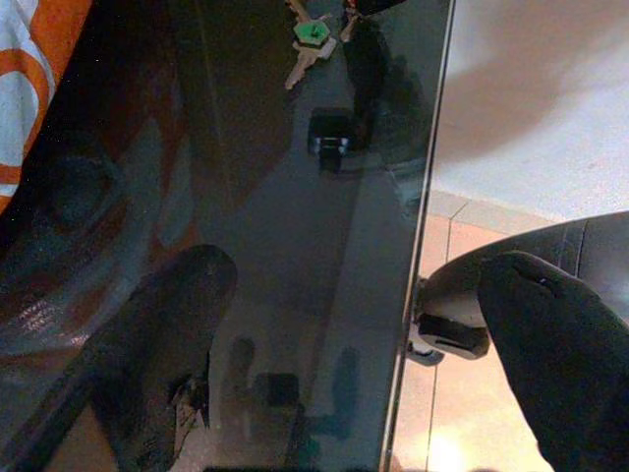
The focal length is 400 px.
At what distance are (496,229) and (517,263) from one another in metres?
0.905

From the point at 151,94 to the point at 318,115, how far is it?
9.5 centimetres

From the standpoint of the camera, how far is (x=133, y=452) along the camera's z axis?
6.1 cm

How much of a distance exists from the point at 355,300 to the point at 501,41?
1.517 ft

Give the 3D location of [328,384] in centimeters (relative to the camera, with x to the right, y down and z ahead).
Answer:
(0.5, 7.0, 18.9)

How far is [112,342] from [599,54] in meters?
0.634

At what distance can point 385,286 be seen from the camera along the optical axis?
206mm

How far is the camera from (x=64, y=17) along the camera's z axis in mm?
184

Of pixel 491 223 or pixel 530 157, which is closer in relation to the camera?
pixel 530 157

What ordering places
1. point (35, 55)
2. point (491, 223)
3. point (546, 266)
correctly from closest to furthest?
point (546, 266), point (35, 55), point (491, 223)

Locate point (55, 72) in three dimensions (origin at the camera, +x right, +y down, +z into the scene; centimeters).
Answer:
(-12.3, -7.7, 18.6)

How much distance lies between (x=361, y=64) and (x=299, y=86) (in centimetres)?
4.4

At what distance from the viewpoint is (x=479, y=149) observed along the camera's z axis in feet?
2.347

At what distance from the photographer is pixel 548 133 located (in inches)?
25.52

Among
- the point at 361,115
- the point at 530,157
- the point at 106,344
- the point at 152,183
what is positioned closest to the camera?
the point at 106,344

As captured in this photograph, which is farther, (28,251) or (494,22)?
(494,22)

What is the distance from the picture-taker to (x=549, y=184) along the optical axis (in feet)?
2.577

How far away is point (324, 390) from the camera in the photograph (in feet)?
0.617

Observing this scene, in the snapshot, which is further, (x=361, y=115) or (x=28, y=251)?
(x=361, y=115)

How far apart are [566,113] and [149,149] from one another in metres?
0.623

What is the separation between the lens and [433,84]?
0.841 ft

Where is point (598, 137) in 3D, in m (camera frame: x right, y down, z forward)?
(0.450, -0.161, 0.642)

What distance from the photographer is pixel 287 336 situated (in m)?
0.191
